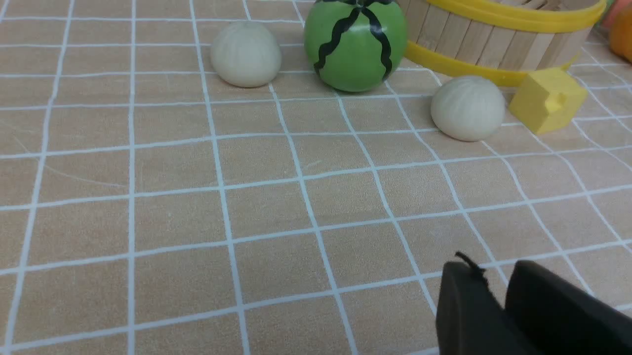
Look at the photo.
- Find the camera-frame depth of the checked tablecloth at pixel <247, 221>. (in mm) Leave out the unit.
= 249
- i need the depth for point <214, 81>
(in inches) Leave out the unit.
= 13.1
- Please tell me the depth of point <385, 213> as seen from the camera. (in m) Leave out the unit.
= 0.268
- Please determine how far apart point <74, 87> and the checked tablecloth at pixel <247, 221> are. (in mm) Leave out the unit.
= 163
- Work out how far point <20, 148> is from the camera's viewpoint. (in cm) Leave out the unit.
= 26.1
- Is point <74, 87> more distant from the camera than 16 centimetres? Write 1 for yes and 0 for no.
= 1
